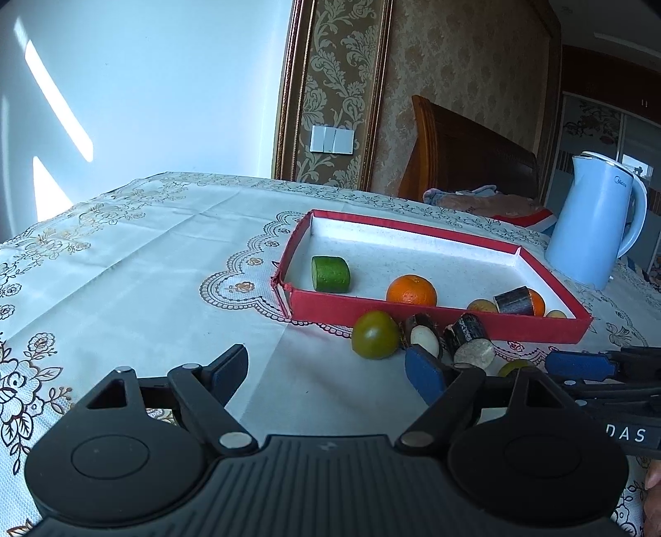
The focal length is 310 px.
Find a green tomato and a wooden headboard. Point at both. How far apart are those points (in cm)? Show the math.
Green tomato: at (376, 335), depth ~ 20.4 cm
Wooden headboard: at (467, 153), depth ~ 140.0 cm
Gap across the image ~ 96.3 cm
Depth gap = 140.0 - 20.4 = 119.6 cm
Total distance = sqrt(gap across the image**2 + depth gap**2) = sqrt(96.3**2 + 119.6**2) = 153.6 cm
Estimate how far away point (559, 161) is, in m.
2.692
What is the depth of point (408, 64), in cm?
107.7
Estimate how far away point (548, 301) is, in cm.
32.0
